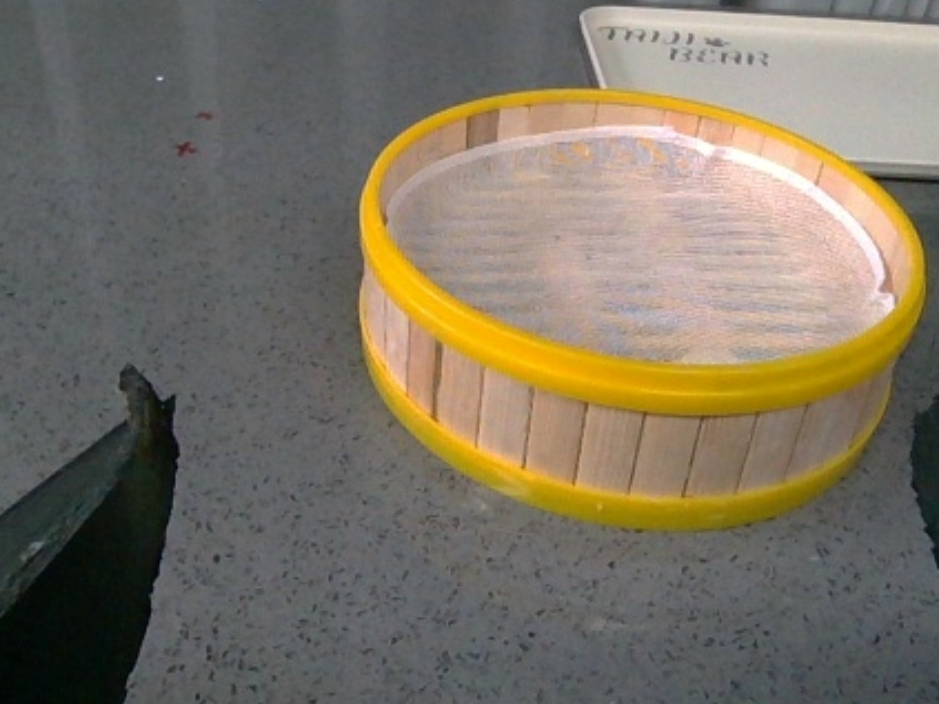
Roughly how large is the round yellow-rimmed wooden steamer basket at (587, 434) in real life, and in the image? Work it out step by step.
Actual span ≈ 18.2 cm
Opposite edges: (365, 256), (894, 362)
Apparent span = sqrt((894 - 365)^2 + (362 - 256)^2) = 540 px
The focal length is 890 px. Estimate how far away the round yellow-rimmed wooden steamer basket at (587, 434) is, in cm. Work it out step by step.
Distance = focal length * actual span / apparent span = 890 * 18.2 / 540 = 30.0 cm
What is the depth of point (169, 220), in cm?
44.6
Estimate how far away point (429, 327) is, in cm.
29.2
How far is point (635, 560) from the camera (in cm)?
28.5
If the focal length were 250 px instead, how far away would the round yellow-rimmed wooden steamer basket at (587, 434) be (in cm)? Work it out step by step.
Distance = focal length * actual span / apparent span = 250 * 18.2 / 540 = 8.4 cm
